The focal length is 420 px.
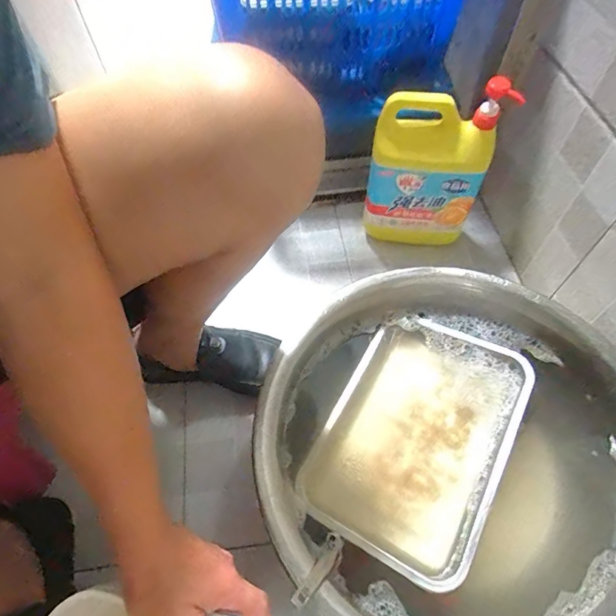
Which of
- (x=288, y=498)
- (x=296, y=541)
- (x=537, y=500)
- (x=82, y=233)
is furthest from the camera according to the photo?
(x=537, y=500)

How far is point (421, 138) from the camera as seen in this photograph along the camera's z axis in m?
0.65

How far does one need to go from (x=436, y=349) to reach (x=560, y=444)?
0.19m

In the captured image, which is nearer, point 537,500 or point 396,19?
point 537,500

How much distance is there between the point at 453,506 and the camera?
50.5 centimetres

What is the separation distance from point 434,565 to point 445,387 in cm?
21.6

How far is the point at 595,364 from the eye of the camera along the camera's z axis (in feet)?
1.82

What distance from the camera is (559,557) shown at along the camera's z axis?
516 millimetres

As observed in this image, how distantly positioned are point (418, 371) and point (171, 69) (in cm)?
174.8

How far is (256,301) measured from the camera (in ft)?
3.02

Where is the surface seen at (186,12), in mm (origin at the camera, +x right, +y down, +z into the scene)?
(-482, -1170, 1691)

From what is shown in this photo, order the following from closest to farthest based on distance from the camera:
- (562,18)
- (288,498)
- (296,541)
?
1. (296,541)
2. (288,498)
3. (562,18)

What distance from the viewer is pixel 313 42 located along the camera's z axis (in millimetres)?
719

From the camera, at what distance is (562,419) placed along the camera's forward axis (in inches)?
22.17

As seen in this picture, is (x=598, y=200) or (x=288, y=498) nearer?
(x=288, y=498)

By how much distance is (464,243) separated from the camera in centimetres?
79.9

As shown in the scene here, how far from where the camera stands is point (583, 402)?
1.824ft

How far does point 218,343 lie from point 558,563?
52.0cm

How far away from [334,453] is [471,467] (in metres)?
0.17

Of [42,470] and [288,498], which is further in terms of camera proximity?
[42,470]

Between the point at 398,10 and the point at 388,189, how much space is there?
10.83 inches

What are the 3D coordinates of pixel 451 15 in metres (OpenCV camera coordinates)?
(0.242, -0.494, 0.728)

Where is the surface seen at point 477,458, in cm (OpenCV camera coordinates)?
(21.3, 18.9, 53.2)
